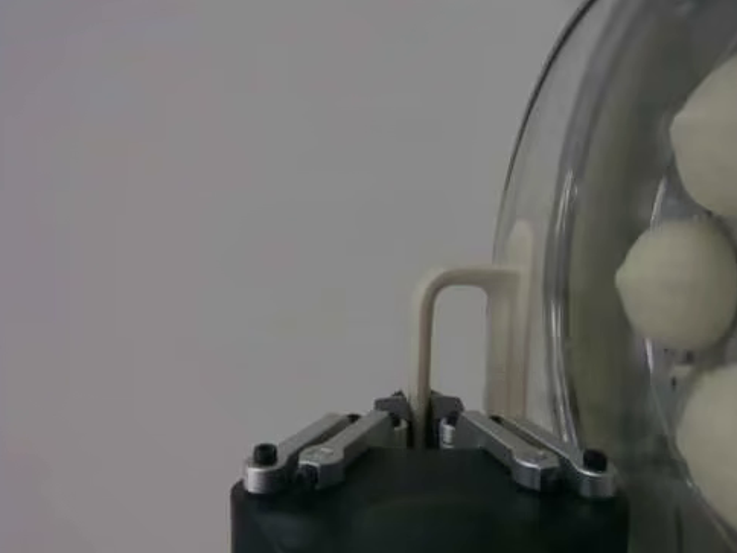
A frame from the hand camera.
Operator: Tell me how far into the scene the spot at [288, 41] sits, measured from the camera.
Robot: around 21.5 inches
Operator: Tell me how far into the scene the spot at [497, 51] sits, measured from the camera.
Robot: around 21.0 inches
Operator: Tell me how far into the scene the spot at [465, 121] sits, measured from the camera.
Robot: around 21.0 inches
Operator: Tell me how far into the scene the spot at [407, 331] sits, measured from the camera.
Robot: around 21.2 inches
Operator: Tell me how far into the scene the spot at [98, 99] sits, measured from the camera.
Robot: around 22.3 inches
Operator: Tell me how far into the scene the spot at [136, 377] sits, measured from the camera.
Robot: around 21.8 inches
